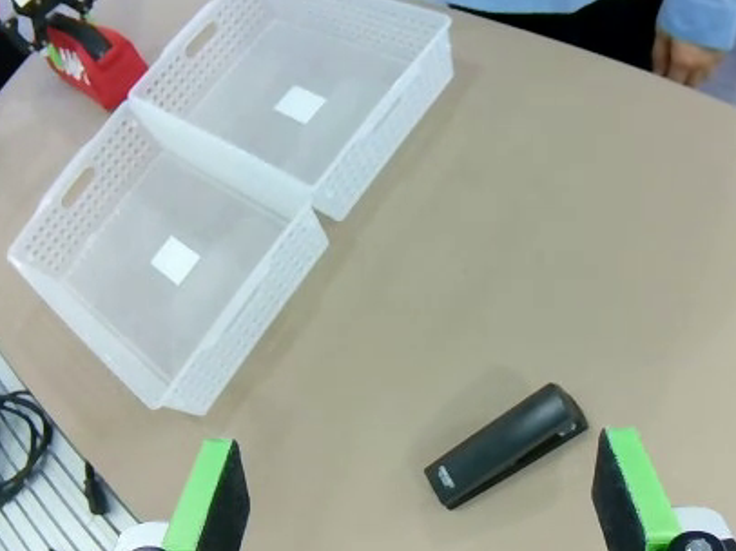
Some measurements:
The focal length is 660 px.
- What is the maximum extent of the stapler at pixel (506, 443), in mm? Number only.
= 115
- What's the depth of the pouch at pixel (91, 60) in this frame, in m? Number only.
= 0.703
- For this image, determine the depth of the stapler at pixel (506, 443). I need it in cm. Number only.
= 42.5
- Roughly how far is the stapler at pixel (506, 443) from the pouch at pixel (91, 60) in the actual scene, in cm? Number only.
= 63.9
